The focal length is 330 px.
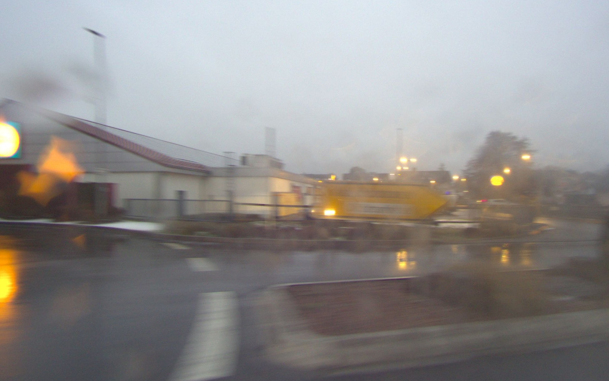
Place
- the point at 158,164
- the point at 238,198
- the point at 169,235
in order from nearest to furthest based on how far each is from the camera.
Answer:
1. the point at 169,235
2. the point at 158,164
3. the point at 238,198

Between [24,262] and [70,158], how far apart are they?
9.27 metres

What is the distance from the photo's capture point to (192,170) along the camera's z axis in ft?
83.2

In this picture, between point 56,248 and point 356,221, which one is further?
point 56,248

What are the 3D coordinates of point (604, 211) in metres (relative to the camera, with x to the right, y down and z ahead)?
(5.76, 0.39, 6.27)

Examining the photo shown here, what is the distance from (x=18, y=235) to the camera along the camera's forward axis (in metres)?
16.5

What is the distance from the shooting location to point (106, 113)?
15.8 meters

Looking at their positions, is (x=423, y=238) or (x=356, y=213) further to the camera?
(x=423, y=238)

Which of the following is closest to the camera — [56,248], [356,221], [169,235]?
[356,221]

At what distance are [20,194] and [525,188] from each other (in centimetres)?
5112

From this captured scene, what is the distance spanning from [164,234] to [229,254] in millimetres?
2621

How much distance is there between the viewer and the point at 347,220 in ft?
14.5

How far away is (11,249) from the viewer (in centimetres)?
1630

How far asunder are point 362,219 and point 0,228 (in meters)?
21.7

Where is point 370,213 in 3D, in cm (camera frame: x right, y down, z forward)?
(87, 29, 435)

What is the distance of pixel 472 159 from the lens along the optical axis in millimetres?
3927

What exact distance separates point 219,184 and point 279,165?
820 cm

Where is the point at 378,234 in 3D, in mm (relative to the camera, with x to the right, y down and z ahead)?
(2662, 1522, 11820)

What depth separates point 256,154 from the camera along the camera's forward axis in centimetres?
2912

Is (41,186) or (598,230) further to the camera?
(41,186)

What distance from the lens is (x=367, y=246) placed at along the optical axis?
10.8 meters

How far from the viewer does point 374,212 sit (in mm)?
4337

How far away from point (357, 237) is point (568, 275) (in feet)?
22.0
